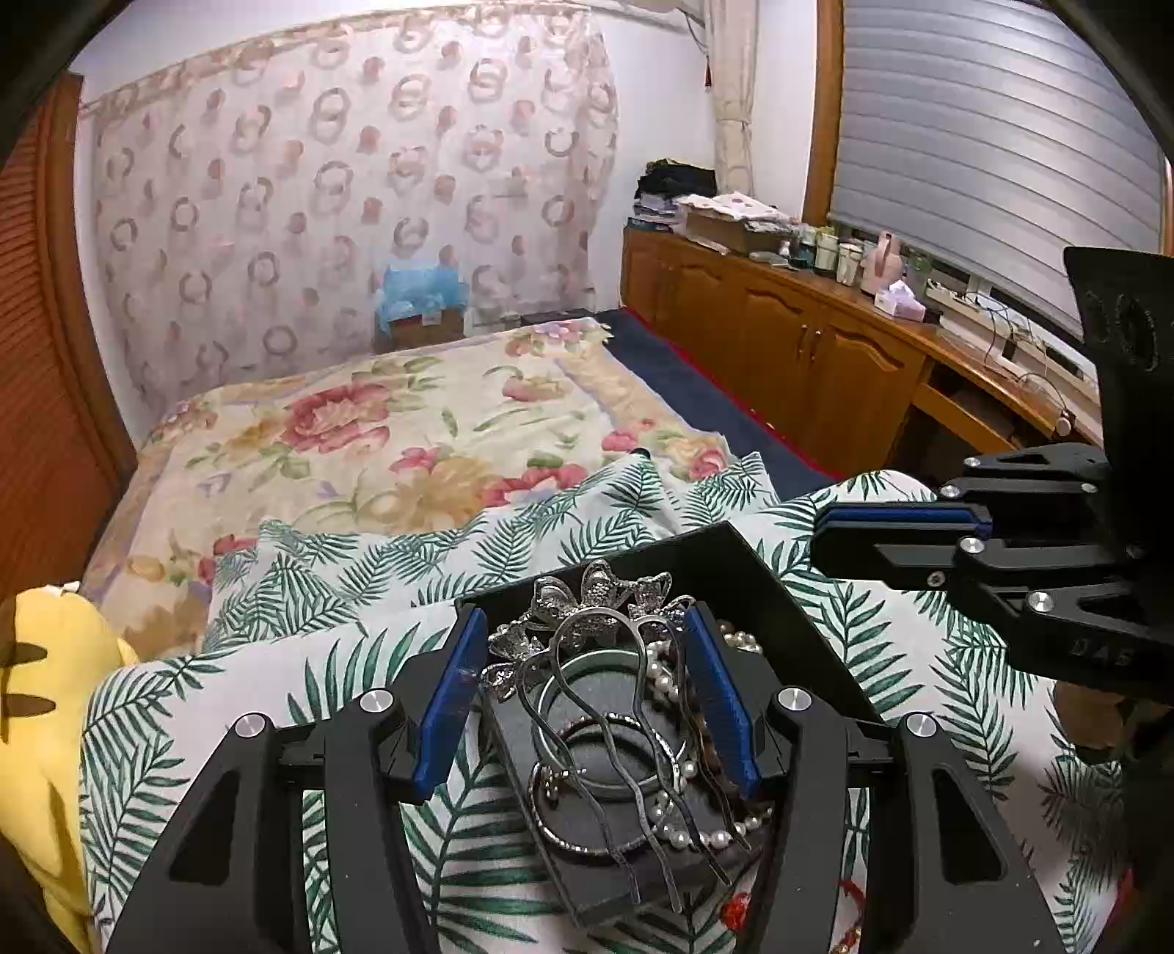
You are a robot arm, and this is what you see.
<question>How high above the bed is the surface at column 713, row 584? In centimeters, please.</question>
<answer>2.7 centimetres.</answer>
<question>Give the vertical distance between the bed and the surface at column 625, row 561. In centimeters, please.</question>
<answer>5.2 centimetres.</answer>
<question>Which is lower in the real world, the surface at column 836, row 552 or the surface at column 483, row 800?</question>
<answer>The surface at column 483, row 800.</answer>
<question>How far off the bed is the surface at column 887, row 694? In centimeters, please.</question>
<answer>0.0 centimetres.</answer>
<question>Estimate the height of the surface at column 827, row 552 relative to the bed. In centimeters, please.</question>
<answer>11.2 centimetres.</answer>
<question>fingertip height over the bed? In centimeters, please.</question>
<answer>8.3 centimetres.</answer>
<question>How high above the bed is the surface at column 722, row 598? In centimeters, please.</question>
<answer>2.3 centimetres.</answer>
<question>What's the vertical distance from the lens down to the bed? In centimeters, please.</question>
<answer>19.7 centimetres.</answer>
